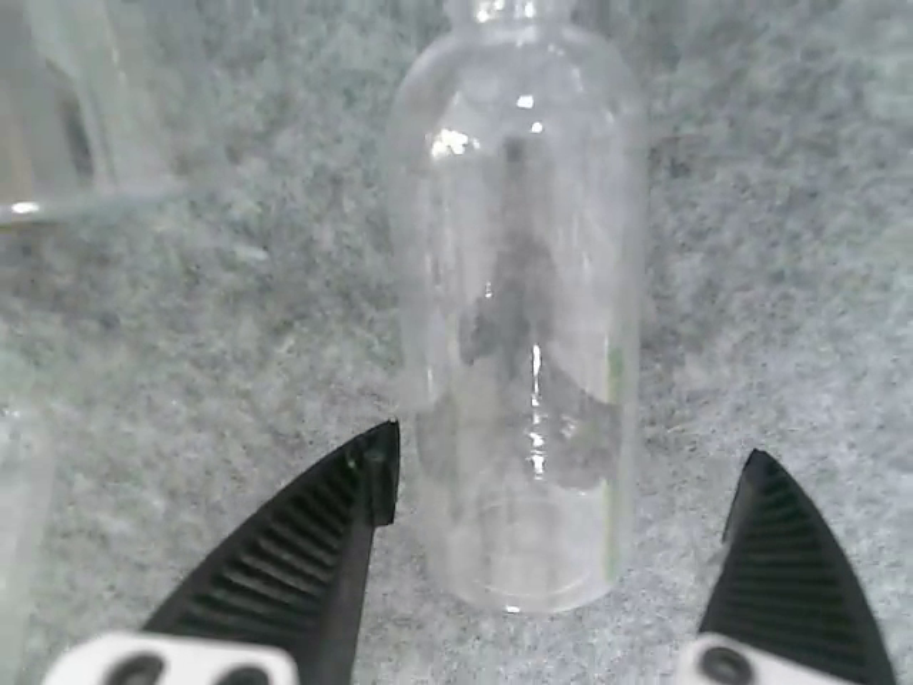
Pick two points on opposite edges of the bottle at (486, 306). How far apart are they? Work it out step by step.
Actual size ≈ 5.1 cm
Edges: (400, 306), (639, 306)
Size in pixels = 639 - 400 = 239 px
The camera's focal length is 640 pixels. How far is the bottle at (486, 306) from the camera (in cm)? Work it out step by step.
Depth = focal length × actual size / size in pixels = 640 × 5.1 / 239 = 13.7 cm
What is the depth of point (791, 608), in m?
0.082
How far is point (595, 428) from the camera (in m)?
0.147
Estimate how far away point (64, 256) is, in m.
0.130
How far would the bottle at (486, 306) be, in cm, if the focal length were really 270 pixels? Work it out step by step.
Depth = focal length × actual size / size in pixels = 270 × 5.1 / 239 = 5.8 cm
